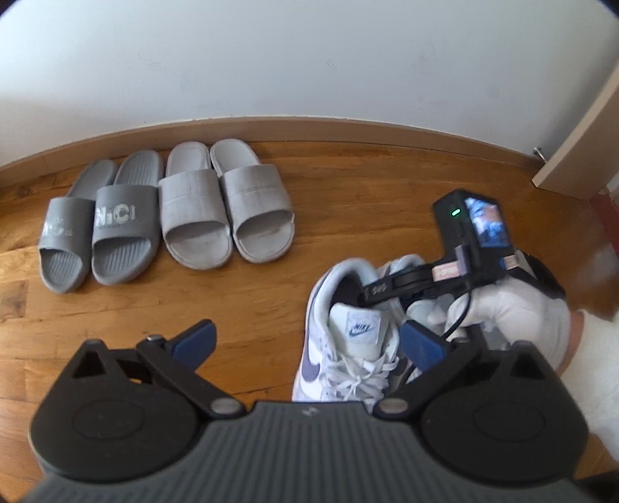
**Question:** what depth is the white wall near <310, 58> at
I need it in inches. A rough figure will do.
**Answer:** 15

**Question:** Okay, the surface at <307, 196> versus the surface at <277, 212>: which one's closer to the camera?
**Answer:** surface at <277, 212>

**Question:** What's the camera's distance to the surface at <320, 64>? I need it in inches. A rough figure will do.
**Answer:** 16

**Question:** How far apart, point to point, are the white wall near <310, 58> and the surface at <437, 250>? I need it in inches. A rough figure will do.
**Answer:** 16

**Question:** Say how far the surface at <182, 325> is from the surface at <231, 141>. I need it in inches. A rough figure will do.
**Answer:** 13

